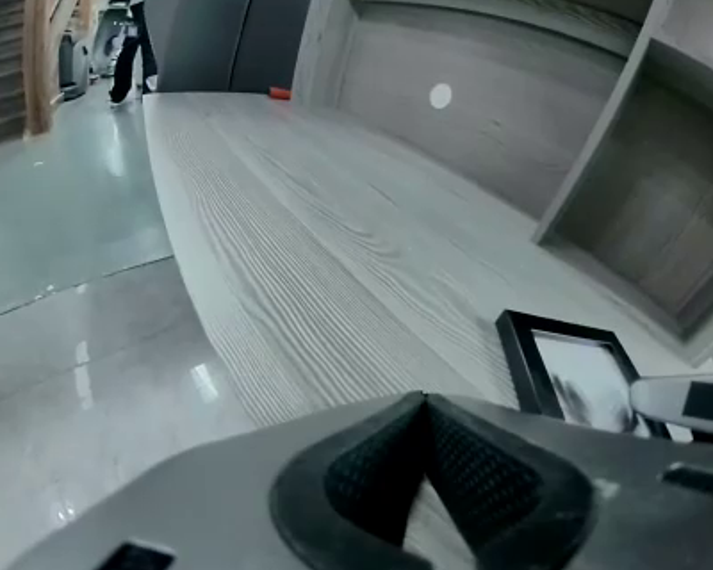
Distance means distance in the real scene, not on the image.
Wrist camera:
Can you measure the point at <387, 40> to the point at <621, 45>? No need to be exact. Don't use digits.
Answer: forty-six centimetres
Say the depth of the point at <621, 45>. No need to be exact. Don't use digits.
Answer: sixteen centimetres
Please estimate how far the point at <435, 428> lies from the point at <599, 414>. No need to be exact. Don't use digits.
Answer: eleven centimetres
